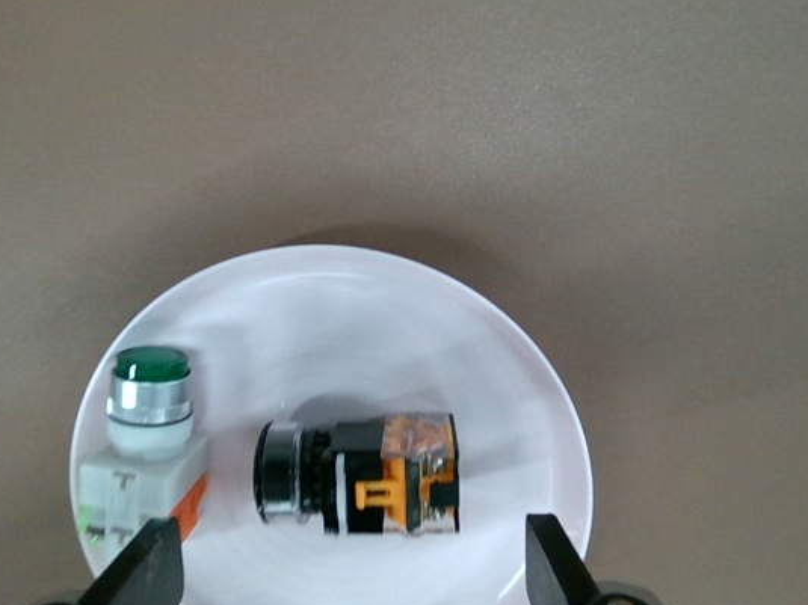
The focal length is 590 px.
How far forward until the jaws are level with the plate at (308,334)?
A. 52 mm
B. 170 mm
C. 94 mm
A
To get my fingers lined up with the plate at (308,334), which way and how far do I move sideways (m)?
Left: 0.018 m
